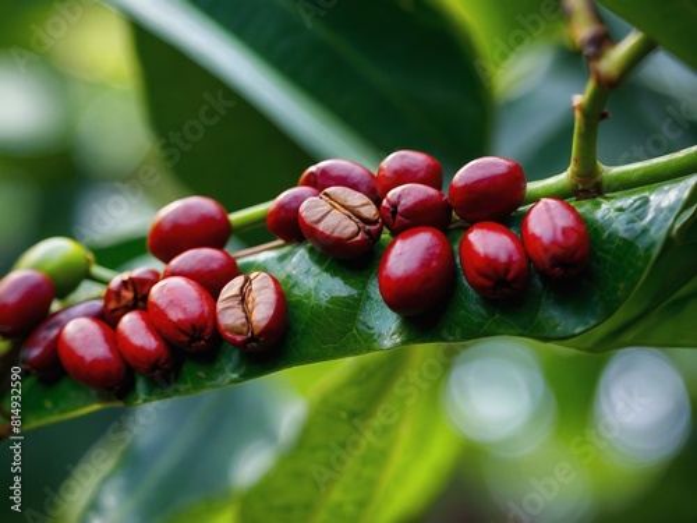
From one end to the other, the coffee cherry cluster at (425, 221) is roughly 51 mm.
Measured across, the unripe green coffee cherry at (59, 262) comes to 12 mm.
The red coffee cherry at (416, 271) is approximately 12 mm in width.
In reality, the coffee plant twig at (595, 103) is 5 mm wide.
Looking at the red coffee cherry at (416, 271) and the unripe green coffee cherry at (59, 262), what sits nearer the lens is the red coffee cherry.
